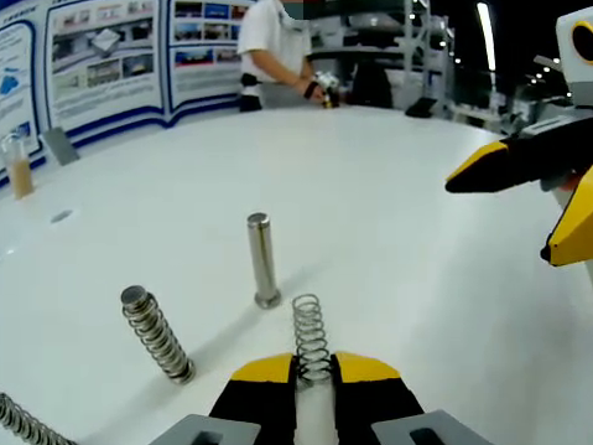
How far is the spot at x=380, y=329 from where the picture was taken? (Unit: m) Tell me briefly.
In this image, the depth of the spot at x=380, y=329 is roughly 0.136 meters.
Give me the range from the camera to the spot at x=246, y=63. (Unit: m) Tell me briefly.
Along the camera's viewing axis, the spot at x=246, y=63 is 1.219 meters out.
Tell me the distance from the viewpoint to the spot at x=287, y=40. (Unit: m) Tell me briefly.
The camera sees the spot at x=287, y=40 at a depth of 1.204 meters.
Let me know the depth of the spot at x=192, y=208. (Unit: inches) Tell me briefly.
Along the camera's viewing axis, the spot at x=192, y=208 is 10.8 inches out.
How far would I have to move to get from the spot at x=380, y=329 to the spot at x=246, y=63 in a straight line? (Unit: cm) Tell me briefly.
Taking depth into account, the spot at x=380, y=329 and the spot at x=246, y=63 are 145.5 centimeters apart.
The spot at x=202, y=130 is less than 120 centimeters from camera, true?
Yes
